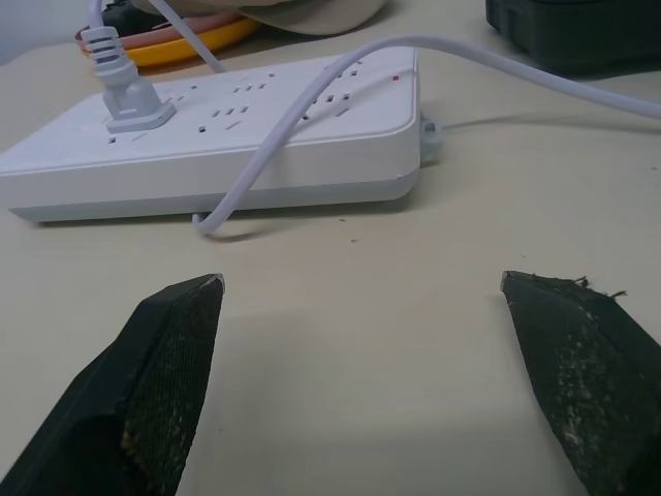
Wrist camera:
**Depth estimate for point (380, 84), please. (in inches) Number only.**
6.6

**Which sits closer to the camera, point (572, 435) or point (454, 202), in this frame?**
point (572, 435)

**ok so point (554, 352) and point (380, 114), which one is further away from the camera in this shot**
point (380, 114)

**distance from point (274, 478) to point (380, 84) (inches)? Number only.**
5.8

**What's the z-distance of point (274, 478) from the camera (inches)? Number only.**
3.2

